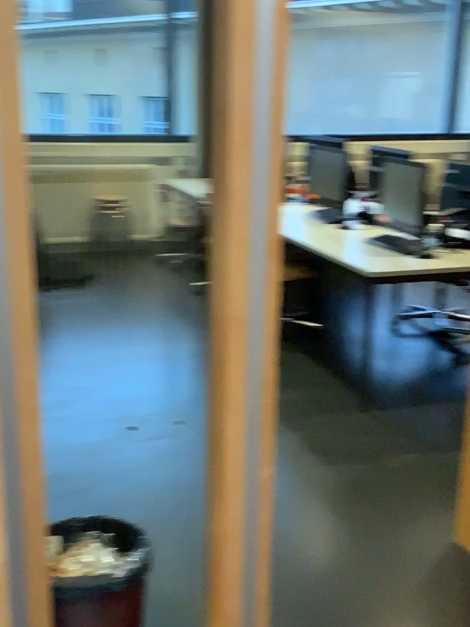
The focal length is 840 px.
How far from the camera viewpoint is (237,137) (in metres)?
1.74

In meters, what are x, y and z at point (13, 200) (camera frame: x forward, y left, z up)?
(1.64, 0.43, 0.22)

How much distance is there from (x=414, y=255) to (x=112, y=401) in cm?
175

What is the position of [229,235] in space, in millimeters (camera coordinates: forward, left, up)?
(1802, 11, 166)

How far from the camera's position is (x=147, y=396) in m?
4.27

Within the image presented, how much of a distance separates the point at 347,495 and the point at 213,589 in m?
1.40

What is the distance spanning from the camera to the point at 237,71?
5.61 feet

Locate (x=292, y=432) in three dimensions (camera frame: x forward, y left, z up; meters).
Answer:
(3.92, -0.27, -0.56)

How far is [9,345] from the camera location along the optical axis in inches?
66.3

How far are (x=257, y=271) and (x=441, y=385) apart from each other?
3052mm

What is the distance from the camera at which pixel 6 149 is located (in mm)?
1591

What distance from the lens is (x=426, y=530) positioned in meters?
3.08

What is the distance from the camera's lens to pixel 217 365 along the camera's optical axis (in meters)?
1.91

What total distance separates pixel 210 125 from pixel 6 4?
1.53 feet

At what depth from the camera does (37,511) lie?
1.83 metres

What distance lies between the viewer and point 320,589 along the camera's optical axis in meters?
2.70

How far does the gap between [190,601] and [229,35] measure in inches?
63.0
